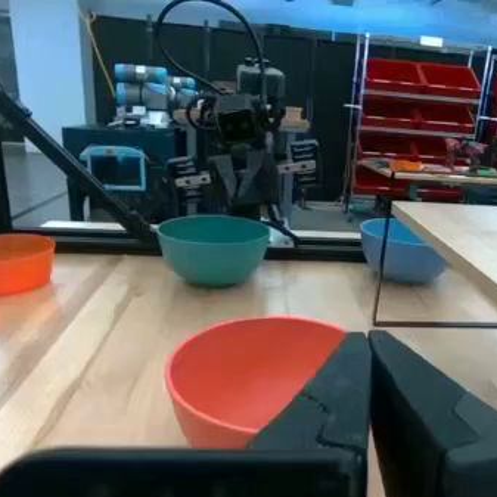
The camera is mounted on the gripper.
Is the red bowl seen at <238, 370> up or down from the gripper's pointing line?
Down.
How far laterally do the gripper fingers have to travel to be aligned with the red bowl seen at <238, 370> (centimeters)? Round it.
Left by 7 cm.
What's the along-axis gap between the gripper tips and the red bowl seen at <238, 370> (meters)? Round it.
About 0.22 m.
